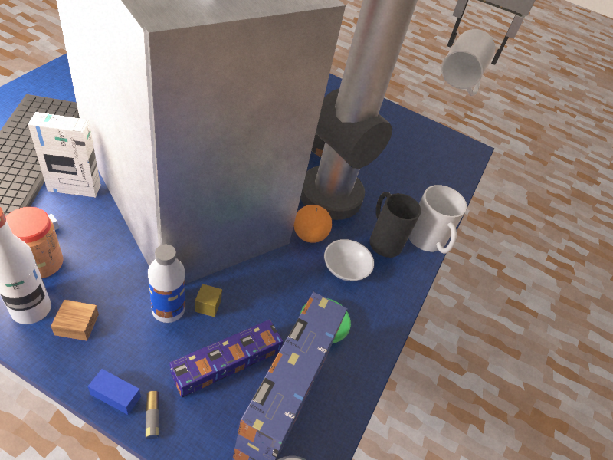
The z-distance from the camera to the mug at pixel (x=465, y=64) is 45 inches.
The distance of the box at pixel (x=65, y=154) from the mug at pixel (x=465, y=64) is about 34 inches.
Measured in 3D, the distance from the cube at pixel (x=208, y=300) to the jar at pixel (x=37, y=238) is 11 inches.
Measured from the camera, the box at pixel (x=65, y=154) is 36 inches away.
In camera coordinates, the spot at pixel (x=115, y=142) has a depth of 32 inches.
